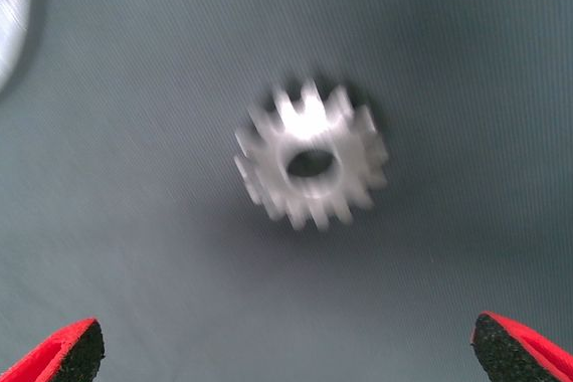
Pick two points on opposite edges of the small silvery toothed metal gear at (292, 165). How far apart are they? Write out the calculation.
Real span ≈ 4.0 cm
Opposite edges: (245, 185), (376, 130)
Span in the image = √((376 - 245)² + (185 - 130)²) = 142 px
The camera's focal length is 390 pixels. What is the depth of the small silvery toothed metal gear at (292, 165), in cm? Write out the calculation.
Depth = focal length · real span / span in the image = 390 · 4.0 / 142 = 11.0 cm
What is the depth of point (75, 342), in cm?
8.4
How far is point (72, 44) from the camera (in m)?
0.123
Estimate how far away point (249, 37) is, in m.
0.116
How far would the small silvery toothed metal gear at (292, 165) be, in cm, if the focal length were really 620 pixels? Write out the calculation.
Depth = focal length · real span / span in the image = 620 · 4.0 / 142 = 17.5 cm
